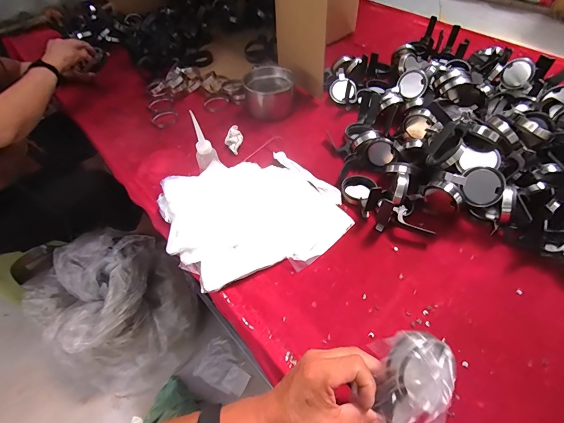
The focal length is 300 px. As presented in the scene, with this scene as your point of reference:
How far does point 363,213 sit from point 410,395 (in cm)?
35.6

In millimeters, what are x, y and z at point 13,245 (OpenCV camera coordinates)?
(-797, 100, 904)

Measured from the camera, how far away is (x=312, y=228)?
58.9 cm

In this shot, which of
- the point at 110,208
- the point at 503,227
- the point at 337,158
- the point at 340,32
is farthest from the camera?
the point at 340,32

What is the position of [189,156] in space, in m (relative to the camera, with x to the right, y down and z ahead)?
(-0.226, -0.135, 0.744)

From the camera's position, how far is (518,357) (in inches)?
17.39

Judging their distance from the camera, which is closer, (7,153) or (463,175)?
(463,175)

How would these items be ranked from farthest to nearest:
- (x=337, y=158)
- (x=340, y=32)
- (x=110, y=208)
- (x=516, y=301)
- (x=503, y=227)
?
1. (x=340, y=32)
2. (x=110, y=208)
3. (x=337, y=158)
4. (x=503, y=227)
5. (x=516, y=301)

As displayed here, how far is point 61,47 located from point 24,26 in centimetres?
82.2

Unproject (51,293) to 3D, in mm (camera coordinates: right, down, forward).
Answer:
(-817, 292, 1082)

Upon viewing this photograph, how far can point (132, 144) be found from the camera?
775mm

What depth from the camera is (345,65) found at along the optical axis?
2.957 feet

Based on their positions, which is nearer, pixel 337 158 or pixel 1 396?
pixel 337 158

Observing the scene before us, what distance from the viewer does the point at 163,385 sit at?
108.5cm

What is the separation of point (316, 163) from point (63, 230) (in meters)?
0.832

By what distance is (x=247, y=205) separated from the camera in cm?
60.4

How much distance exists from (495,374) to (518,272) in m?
0.191

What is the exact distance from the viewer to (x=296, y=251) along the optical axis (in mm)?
556

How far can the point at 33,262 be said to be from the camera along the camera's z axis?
1426 millimetres

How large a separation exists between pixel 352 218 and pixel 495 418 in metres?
0.357

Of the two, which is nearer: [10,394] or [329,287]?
[329,287]

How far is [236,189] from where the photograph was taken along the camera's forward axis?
62.0 centimetres

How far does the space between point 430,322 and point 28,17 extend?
1.793 m
